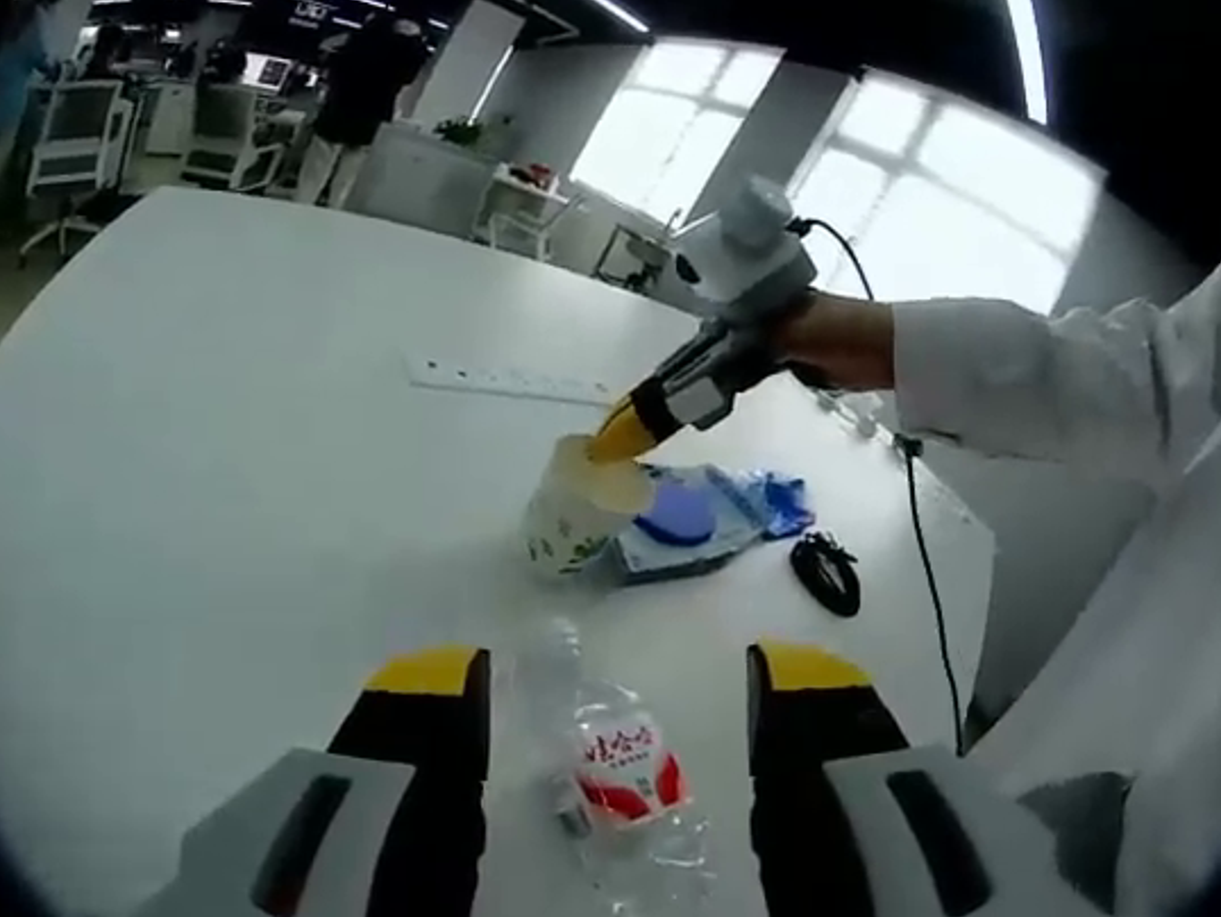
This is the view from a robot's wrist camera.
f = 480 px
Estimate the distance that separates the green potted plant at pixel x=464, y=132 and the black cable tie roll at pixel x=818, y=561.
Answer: About 3678mm
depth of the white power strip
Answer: About 443mm
